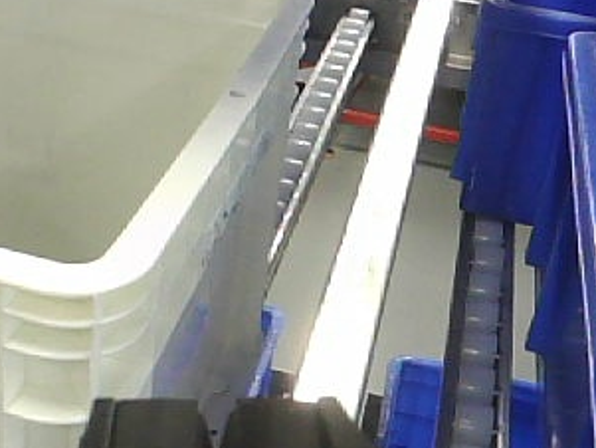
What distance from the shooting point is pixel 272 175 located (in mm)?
491

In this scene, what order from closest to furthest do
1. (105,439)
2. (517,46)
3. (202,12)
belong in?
(105,439) → (202,12) → (517,46)

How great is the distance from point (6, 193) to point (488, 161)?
379 millimetres

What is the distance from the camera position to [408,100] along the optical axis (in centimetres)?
92.7

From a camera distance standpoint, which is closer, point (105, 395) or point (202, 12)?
point (105, 395)

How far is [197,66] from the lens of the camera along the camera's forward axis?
531 millimetres

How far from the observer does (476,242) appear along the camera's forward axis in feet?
2.52

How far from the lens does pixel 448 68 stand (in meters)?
1.17

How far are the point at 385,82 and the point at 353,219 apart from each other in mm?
478

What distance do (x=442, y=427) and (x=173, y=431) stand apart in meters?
0.49

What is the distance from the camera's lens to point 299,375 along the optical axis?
53.0 cm

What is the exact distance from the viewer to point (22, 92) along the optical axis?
556 mm

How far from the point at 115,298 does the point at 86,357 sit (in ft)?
0.07

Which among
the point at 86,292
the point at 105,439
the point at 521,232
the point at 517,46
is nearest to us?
the point at 105,439

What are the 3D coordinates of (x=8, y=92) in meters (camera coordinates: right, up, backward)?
(-0.168, 0.077, -0.558)

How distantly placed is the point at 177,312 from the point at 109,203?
24.9 cm

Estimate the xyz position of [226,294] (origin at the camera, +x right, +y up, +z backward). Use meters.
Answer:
(-0.033, -0.033, -0.449)

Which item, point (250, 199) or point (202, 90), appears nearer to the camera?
point (250, 199)

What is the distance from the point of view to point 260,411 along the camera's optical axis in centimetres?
11.2

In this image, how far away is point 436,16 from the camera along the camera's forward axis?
112.8 centimetres

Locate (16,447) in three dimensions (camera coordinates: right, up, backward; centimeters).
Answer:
(-8.9, -7.1, -30.6)

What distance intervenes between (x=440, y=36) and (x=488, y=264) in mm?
401
